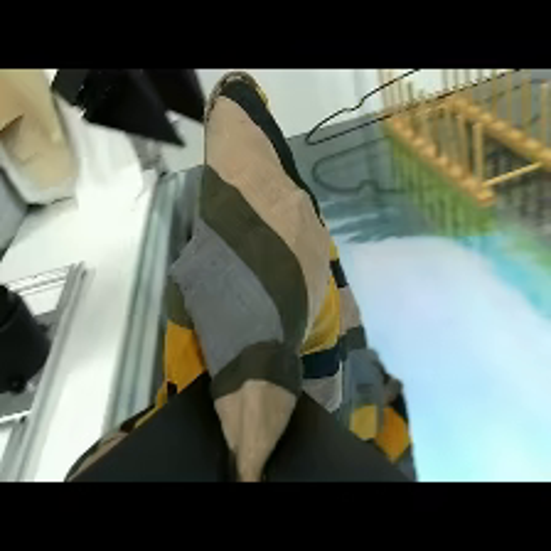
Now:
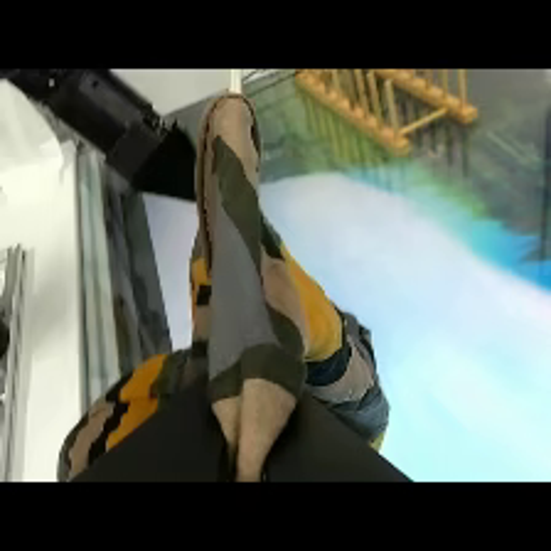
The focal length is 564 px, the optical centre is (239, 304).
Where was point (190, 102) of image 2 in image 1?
hidden
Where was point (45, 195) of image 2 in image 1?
[118, 218]
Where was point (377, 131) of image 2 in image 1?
[460, 181]
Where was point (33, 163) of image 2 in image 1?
[113, 188]
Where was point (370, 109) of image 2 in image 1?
[456, 158]
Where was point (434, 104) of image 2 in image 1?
[528, 157]
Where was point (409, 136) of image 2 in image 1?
[496, 189]
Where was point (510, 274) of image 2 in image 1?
out of view
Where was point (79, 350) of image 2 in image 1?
[115, 372]
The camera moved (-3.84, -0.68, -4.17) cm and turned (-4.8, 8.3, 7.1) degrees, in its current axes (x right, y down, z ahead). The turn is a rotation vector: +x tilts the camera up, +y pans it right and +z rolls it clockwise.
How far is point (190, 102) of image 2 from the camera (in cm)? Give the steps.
In image 1: hidden, so can't triangulate
Estimated depth ~ 108.9 cm
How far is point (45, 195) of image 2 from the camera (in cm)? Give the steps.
In image 1: (118, 218)
Lens distortion: small
Corrected for the turn = (118, 218) rotated by (4.8, -8.3, -7.1) degrees = (13, 186)
Shift in x = 13 - 45 = -32 px
Pixels from centre = 13 - 239 = -226 px
Depth = (focal length * move right - pixels from centre * move ahead) / shift = (564 * (-3.84) - (-226) * (-4.17)) / (-32) = (-2165.76 - 942.42) / (-32) = -3108.18 / (-32) = 97.1 cm
